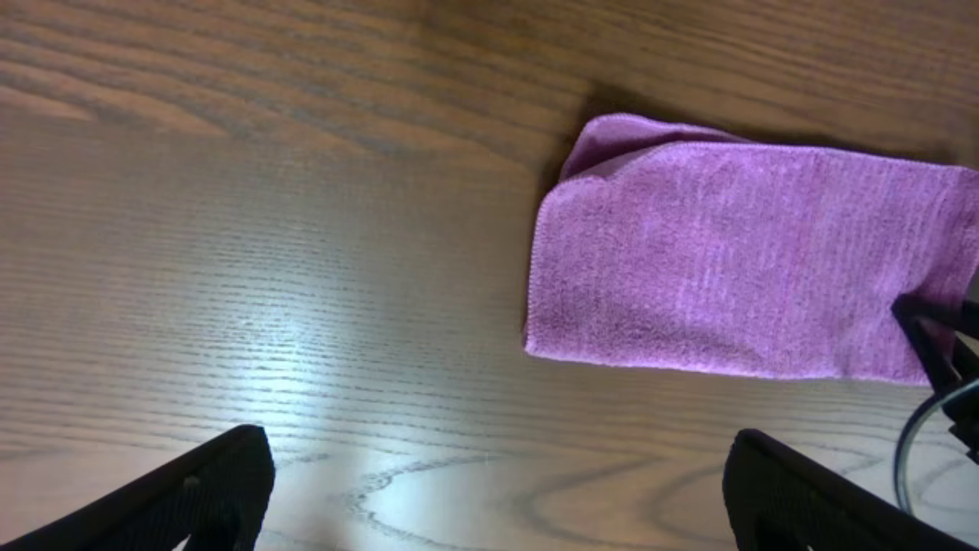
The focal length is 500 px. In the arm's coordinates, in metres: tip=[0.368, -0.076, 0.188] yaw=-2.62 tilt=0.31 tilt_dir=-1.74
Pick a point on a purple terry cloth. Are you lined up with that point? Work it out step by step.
Purple terry cloth: pixel (731, 251)
Spot straight below the gripper: (422, 261)
Offset right in the picture ≈ 0.193 m
Offset up in the picture ≈ 0.003 m
Picture right, in the arm's axes = (cos(yaw), sin(yaw)) = (cos(-2.62), sin(-2.62)) = (-0.867, -0.498)
Picture up, in the arm's axes = (-sin(yaw), cos(yaw)) = (0.498, -0.867)
Move = offset right × picture right + offset up × picture up = 0.193 × (-0.867, -0.498) + 0.003 × (0.498, -0.867) = (-0.166, -0.099) m
Goal = tip + move = (0.368, -0.076) + (-0.166, -0.099) = (0.202, -0.175) m
Distance to move = √((-0.166)² + (-0.099)²) = 0.193 m
Lined up (within 0.02 m)? 0.193 ≥ 0.02, so no
